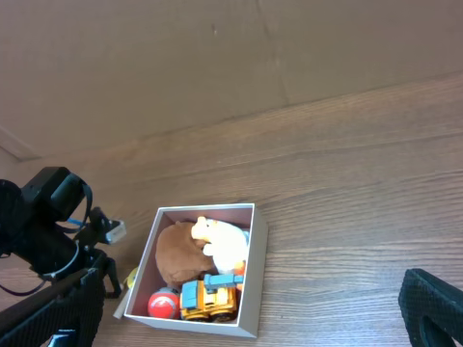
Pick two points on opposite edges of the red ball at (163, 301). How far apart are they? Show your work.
Actual span ≈ 4.5 cm
Edges: (163, 288), (163, 317)
Span in pixels = 317 - 288 = 29 px
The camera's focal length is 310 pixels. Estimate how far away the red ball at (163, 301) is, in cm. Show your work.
Depth = focal length · actual span / span in pixels = 310 · 4.5 / 29 = 48.1 cm
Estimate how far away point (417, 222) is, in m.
0.510
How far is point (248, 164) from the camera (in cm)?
70.5
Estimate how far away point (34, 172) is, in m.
0.973
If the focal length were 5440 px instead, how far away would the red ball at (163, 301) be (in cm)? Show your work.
Depth = focal length · actual span / span in pixels = 5440 · 4.5 / 29 = 844.1 cm
